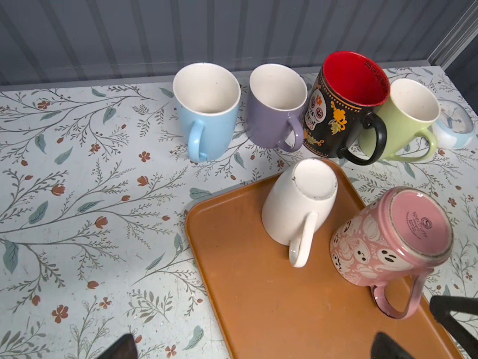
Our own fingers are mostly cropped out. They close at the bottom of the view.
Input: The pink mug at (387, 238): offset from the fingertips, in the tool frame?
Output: 13.8cm right, 4.2cm down, 14.0cm forward.
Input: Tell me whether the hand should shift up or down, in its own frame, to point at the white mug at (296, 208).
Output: Down.
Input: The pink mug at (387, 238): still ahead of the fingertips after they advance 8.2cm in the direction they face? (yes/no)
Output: Yes.
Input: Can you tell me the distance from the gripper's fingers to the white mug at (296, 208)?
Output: Around 18.7cm.
